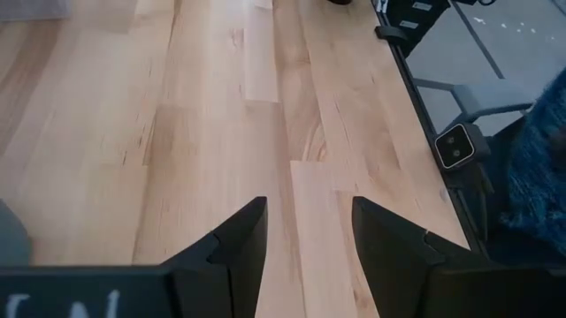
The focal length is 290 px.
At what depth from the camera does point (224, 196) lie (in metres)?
0.269

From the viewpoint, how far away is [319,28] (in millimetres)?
449

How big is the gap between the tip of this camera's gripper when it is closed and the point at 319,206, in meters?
0.184

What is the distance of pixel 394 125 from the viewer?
1.247 ft

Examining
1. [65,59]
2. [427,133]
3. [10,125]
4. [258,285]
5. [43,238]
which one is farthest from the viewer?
[427,133]

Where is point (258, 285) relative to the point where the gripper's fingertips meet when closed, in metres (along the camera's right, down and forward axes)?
(-0.018, 0.020, -0.020)

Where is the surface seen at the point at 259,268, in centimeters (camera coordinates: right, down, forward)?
(-0.8, 3.3, 8.9)

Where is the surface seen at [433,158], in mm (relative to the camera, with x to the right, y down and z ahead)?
(192, -4, 368)

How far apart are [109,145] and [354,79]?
1.031ft

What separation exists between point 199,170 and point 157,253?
0.082 metres

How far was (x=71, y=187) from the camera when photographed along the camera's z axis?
9.37 inches

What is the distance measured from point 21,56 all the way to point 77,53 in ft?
0.156

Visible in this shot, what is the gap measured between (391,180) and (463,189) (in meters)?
0.092

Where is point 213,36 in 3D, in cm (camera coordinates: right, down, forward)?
(-9.5, -16.6, 37.7)

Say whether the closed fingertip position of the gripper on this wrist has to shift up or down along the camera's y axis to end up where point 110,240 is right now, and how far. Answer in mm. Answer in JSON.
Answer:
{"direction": "down", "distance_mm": 44}

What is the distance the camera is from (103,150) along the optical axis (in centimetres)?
26.1

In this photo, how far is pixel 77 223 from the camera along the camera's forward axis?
0.740ft

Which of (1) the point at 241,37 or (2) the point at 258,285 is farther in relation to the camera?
(1) the point at 241,37

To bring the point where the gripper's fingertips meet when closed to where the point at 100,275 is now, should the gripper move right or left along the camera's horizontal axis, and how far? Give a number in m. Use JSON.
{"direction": "left", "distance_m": 0.033}

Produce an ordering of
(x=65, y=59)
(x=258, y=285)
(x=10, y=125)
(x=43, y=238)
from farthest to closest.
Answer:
(x=65, y=59) > (x=10, y=125) > (x=43, y=238) > (x=258, y=285)

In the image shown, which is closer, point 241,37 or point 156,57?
point 156,57

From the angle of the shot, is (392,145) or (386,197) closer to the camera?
(386,197)

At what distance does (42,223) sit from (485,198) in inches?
17.03

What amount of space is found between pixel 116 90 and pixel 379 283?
1.038 ft

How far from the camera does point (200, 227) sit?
24.9 centimetres

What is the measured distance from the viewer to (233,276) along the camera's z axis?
2.39 inches

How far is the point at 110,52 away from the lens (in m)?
0.320
